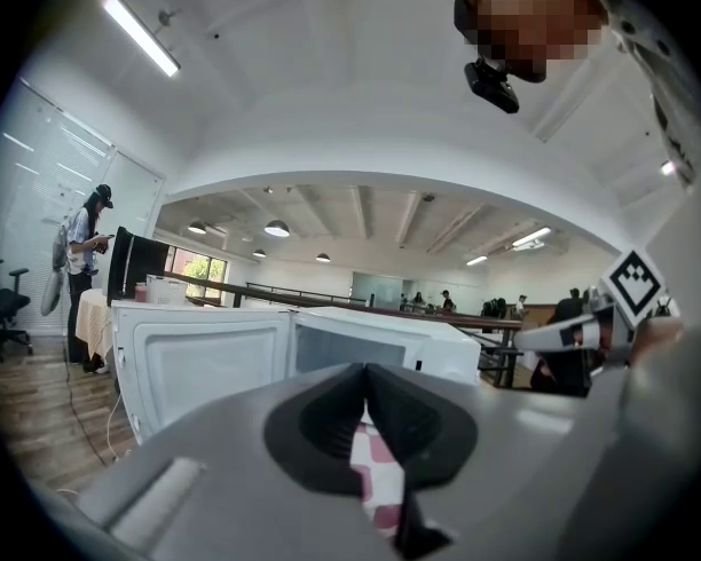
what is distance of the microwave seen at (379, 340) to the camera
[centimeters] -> about 35.9 cm
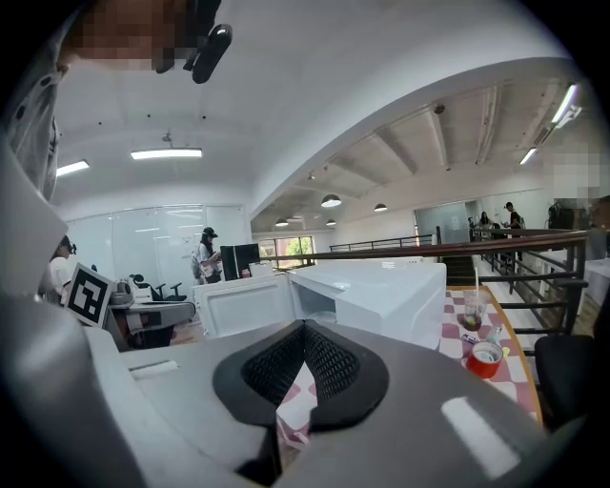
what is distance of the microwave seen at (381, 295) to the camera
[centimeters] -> about 20.4 cm
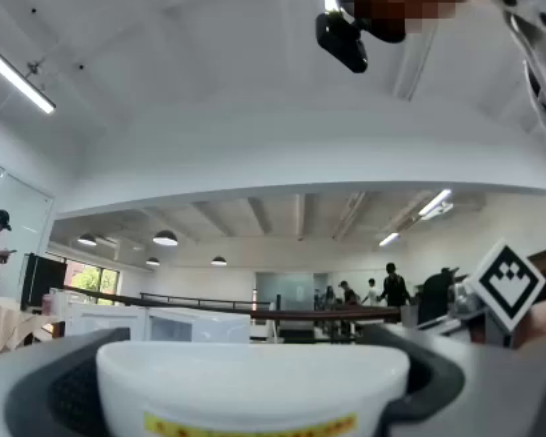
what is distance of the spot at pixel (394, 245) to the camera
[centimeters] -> about 611.0 cm
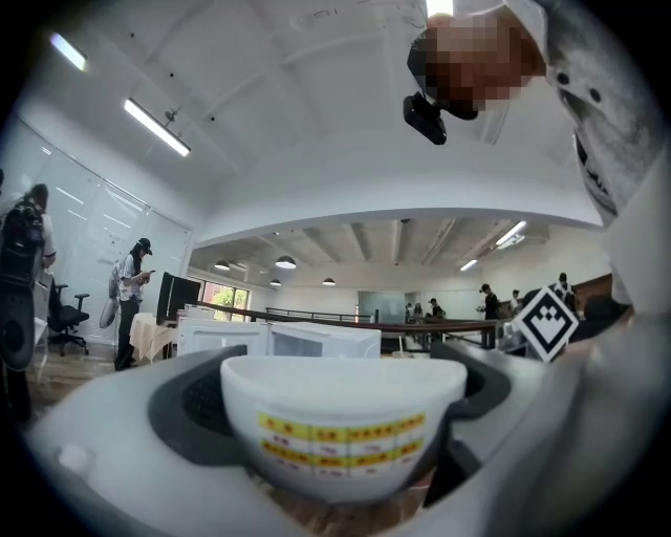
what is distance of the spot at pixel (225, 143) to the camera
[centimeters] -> about 204.4 cm
